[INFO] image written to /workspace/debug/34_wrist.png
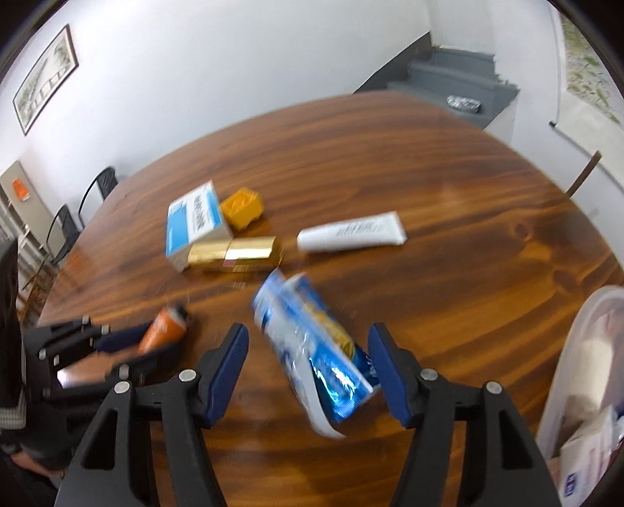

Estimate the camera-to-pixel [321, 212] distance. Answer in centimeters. 21.6
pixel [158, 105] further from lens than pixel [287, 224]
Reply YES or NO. YES
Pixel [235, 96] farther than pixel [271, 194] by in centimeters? 109.9
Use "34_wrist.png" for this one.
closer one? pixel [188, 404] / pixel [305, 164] pixel [188, 404]
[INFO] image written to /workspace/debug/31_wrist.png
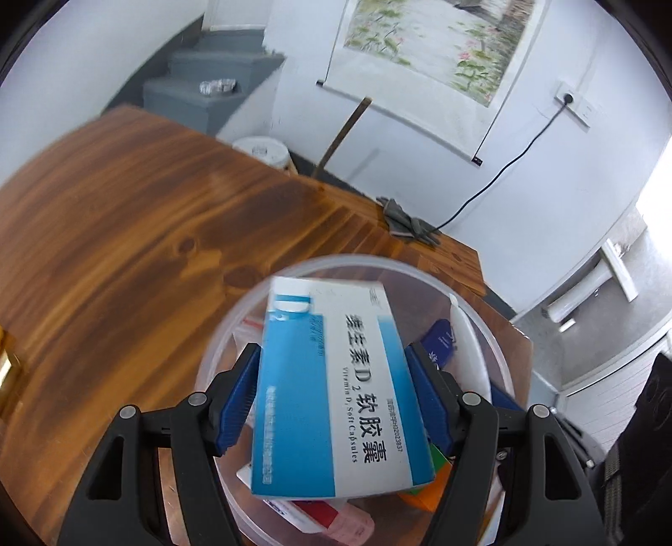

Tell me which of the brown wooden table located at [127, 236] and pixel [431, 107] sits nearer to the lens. brown wooden table located at [127, 236]
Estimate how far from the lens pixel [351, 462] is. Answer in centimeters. 6.9
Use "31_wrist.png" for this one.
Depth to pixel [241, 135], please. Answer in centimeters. 114.3
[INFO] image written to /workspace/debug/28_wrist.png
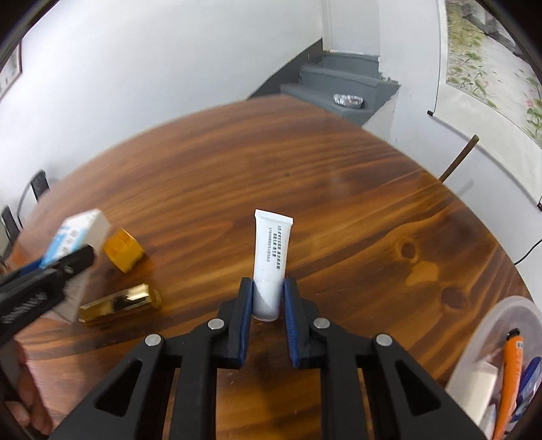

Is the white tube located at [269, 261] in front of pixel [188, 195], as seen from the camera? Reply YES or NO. YES
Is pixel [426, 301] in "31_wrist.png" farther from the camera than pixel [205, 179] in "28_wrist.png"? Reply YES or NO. NO
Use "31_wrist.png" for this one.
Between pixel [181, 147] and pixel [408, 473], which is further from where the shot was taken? pixel [181, 147]
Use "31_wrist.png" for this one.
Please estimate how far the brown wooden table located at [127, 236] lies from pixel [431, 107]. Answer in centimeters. 102.5
